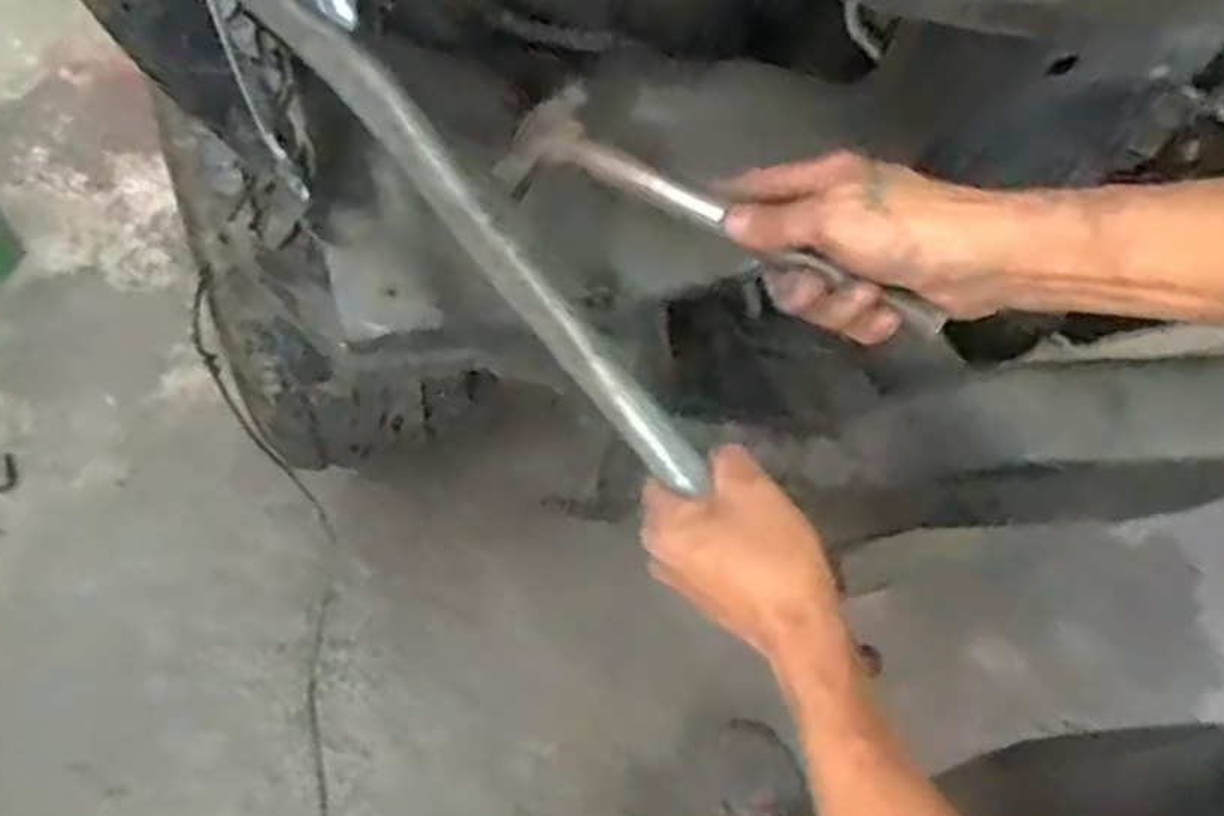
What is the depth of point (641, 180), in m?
0.491
